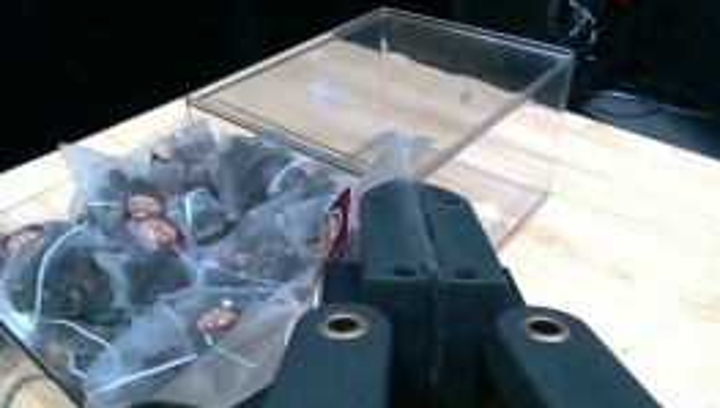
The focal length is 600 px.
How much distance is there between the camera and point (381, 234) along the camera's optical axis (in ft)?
0.313

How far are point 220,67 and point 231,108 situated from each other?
41.31 inches

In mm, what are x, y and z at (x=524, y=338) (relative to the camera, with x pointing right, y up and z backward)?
(20, -16, -72)

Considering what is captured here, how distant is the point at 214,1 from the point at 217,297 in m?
1.138

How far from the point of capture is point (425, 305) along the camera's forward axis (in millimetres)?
83

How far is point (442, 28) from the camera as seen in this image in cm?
42.2

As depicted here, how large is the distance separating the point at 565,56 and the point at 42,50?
37.19 inches

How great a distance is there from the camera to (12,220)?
279mm

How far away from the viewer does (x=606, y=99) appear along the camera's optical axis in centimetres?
200.5

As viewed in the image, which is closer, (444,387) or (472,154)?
(444,387)

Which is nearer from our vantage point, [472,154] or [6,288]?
[6,288]

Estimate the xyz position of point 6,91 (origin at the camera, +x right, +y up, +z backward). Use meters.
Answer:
(-0.594, 0.189, -0.998)

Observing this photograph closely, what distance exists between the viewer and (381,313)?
3.02 inches

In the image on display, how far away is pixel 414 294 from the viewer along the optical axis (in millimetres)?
82

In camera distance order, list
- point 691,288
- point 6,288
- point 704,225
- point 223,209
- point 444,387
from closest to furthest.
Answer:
1. point 444,387
2. point 6,288
3. point 223,209
4. point 691,288
5. point 704,225

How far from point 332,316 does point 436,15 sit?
5.214ft

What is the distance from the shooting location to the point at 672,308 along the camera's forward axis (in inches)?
13.78

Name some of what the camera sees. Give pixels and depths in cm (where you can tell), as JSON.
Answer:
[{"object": "box", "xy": [494, 119], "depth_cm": 31.2}, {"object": "sachet", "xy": [329, 228]}]
